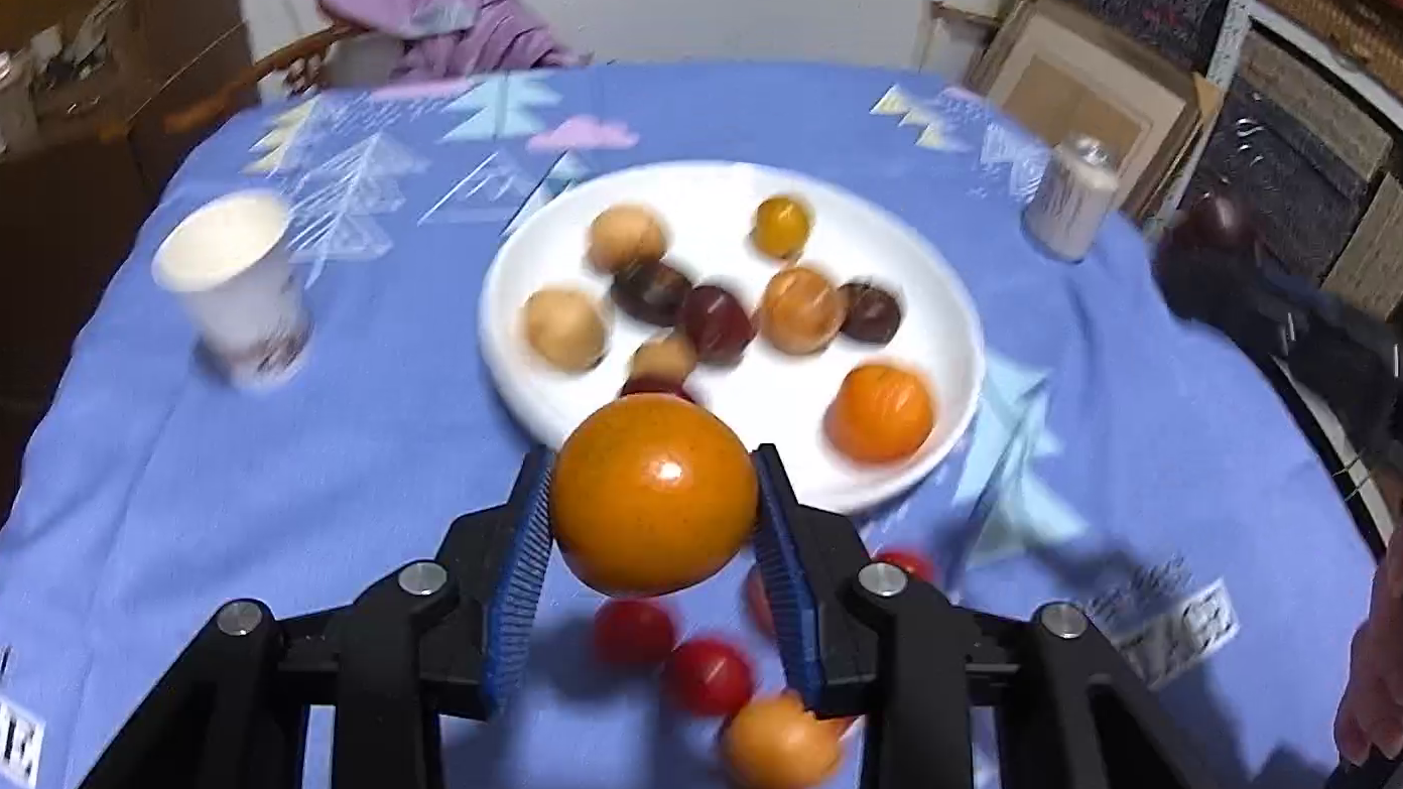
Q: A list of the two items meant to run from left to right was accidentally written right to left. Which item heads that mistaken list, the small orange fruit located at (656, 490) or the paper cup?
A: the small orange fruit
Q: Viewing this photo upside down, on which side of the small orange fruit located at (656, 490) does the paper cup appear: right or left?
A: right
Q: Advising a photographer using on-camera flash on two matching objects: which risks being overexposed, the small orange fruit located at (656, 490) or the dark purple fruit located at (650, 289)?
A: the small orange fruit
